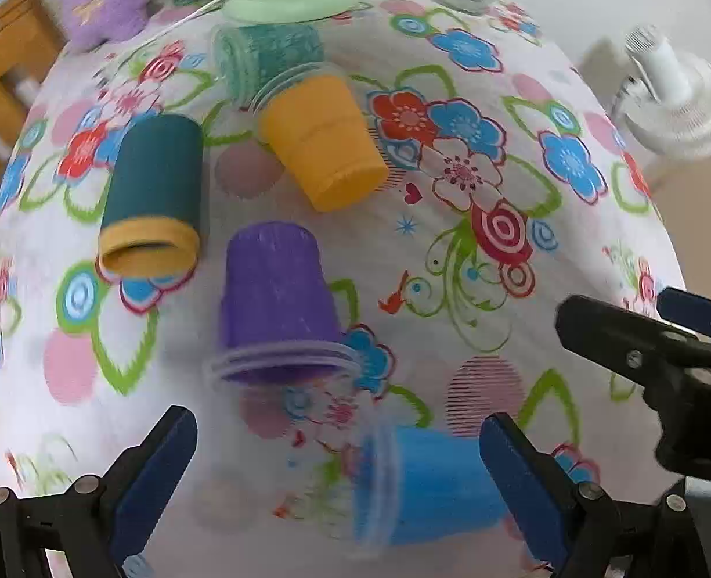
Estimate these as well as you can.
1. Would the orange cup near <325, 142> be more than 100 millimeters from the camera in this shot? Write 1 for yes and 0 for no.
1
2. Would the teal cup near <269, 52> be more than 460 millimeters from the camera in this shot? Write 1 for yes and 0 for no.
0
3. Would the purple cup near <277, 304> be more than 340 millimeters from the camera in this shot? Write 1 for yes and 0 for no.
0
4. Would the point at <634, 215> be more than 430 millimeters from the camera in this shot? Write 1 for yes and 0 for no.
0
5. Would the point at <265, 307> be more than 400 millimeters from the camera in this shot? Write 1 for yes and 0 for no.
0
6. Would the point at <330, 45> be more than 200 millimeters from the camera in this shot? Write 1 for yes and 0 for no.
1
